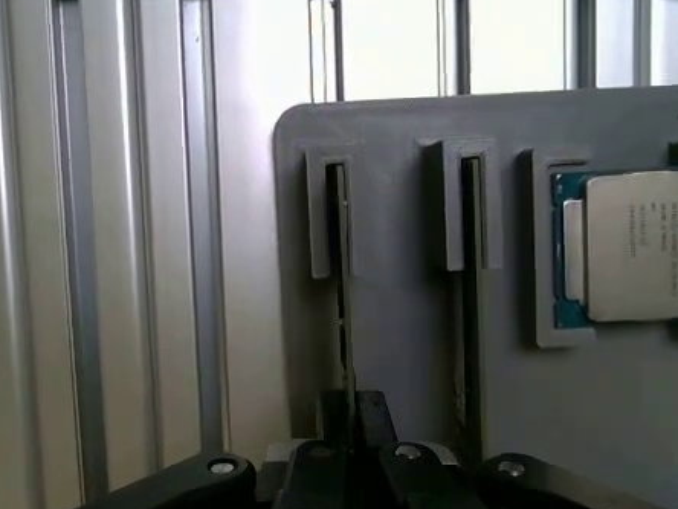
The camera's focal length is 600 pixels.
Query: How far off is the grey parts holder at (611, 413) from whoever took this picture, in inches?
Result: 7.6 in
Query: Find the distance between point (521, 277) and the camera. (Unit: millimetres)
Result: 187 mm
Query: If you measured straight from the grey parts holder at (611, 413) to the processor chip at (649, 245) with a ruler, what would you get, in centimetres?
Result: 5.6 cm
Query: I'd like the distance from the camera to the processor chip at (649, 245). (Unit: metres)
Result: 0.175 m
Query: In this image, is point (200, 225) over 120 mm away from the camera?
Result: Yep
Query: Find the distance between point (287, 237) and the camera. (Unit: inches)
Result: 7.3 in
